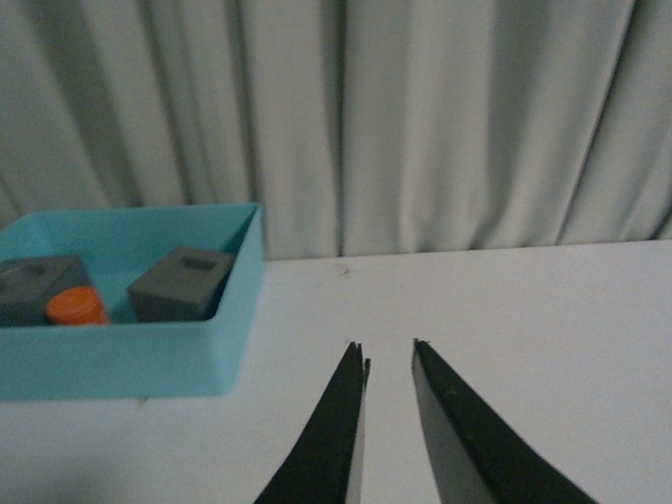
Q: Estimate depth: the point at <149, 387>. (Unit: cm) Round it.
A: Around 40 centimeters
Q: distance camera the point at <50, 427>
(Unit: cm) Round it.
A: Around 39 centimeters
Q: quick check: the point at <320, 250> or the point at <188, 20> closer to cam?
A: The point at <188, 20>
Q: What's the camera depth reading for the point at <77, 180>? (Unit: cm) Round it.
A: Around 51 centimeters
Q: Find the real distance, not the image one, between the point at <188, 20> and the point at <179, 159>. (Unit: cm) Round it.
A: Around 16 centimeters
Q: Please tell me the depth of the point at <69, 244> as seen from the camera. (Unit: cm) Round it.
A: Around 55 centimeters
